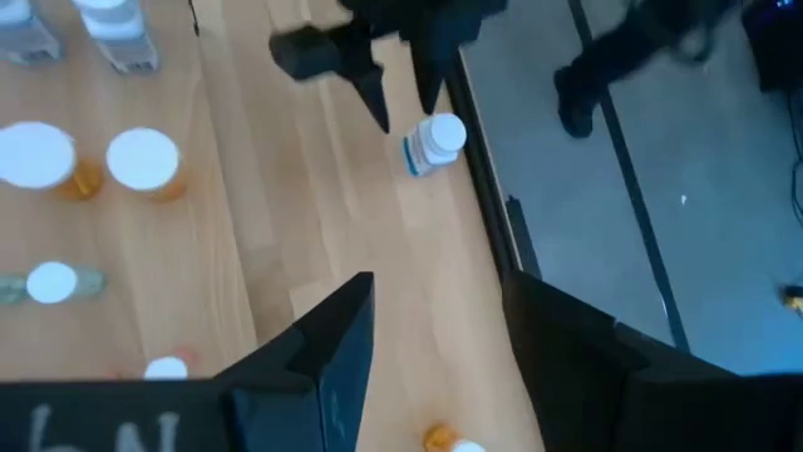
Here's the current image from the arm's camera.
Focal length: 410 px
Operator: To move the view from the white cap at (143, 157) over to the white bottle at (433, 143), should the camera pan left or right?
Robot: Right.
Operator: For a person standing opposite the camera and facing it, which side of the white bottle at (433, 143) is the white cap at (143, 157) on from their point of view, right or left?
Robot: Right.
